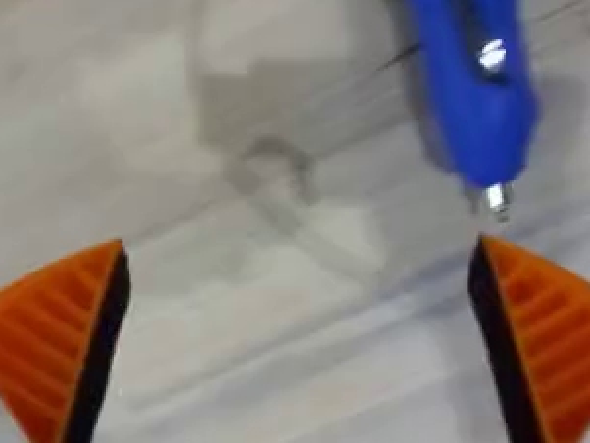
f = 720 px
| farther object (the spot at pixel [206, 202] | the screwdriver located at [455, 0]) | the spot at pixel [206, 202] |
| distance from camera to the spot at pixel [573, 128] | 37.6 cm |
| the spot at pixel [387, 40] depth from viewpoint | 36.5 cm |
